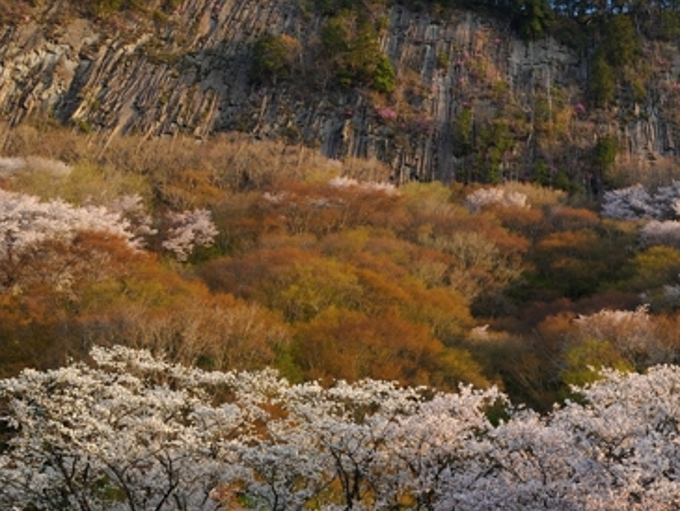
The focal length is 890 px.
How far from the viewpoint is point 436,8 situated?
6674 cm

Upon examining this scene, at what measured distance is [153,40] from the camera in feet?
198

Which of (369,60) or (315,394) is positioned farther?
(369,60)

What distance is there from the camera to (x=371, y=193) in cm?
4407

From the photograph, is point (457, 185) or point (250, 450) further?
point (457, 185)

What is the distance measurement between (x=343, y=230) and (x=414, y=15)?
33.2 metres

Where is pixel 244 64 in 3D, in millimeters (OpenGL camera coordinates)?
(-5880, 12615, -60478)

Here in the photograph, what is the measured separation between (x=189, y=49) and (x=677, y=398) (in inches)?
2093

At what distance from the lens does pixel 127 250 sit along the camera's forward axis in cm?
2923

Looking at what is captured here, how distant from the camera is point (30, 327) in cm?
2338

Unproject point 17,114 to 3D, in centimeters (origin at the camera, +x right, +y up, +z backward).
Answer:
(-1714, 787, -5327)

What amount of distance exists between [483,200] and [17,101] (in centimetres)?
2673

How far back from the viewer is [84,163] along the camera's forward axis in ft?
150

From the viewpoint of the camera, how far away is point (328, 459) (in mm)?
13041

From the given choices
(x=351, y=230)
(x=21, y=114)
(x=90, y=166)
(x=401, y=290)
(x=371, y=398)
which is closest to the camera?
(x=371, y=398)

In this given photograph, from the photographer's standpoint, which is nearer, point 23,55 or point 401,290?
point 401,290

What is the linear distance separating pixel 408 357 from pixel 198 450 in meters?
11.8

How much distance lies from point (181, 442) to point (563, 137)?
4857cm

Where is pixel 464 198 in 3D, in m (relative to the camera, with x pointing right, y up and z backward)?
(7.18, 3.24, -50.23)

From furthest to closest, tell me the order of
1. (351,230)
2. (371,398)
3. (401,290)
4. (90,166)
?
(90,166), (351,230), (401,290), (371,398)

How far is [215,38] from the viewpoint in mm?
61939

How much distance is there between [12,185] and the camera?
39.7 metres

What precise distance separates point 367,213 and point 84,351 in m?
20.3
